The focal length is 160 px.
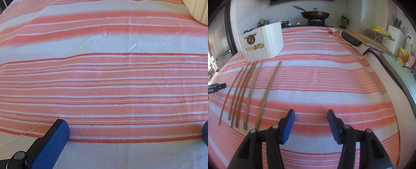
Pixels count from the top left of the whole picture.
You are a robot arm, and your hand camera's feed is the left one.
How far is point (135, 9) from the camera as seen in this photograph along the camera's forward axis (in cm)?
18.6

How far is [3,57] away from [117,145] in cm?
18.3

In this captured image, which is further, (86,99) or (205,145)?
(86,99)

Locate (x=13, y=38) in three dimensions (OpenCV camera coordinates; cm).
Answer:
(-13.7, -6.3, 19.9)

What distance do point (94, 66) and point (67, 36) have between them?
0.06 metres

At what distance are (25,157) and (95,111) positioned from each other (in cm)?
6.5

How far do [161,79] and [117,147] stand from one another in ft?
0.22

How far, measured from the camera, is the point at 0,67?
171 mm

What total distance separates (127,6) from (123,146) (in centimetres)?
17.4

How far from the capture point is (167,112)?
11.0cm

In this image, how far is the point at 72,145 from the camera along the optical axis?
10.9 centimetres

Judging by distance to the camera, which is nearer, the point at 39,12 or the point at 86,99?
the point at 86,99

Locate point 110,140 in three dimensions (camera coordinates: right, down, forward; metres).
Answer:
(0.003, 0.039, 0.107)

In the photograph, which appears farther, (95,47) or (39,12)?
(39,12)

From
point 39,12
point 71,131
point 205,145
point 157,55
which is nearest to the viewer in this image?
point 205,145

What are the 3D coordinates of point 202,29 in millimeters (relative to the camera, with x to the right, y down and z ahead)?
(114, -66, 152)

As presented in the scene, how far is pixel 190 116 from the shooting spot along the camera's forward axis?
10.4 centimetres

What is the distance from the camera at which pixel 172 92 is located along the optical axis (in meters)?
0.12

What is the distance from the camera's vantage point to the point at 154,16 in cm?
17.4

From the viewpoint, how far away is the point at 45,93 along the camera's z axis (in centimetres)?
13.8

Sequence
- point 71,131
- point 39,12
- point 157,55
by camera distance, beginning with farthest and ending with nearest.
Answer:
point 39,12 → point 157,55 → point 71,131

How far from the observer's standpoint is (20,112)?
13.1cm
